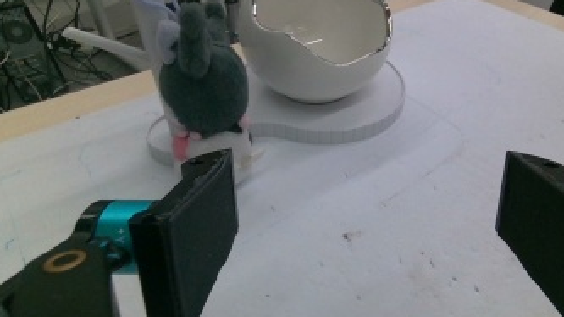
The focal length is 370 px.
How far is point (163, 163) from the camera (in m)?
0.292
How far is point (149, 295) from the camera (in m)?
0.068
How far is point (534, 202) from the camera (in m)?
0.087
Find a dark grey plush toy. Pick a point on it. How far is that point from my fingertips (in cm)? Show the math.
Where the fingertips would meet: at (363, 178), depth ≈ 11.4 cm
Dark grey plush toy: at (204, 75), depth ≈ 22.1 cm
Ahead = object depth − fingertip depth = 22.1 − 11.4 = 10.7 cm
Right of the fingertips ≈ -8.7 cm
Down from the fingertips ≈ -5.5 cm
Distance = √(ahead² + right² + down²) = √(10.7² + (-8.7)² + (-5.5)²) = 14.8 cm
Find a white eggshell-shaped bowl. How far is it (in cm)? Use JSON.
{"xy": [315, 22], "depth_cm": 36.9}
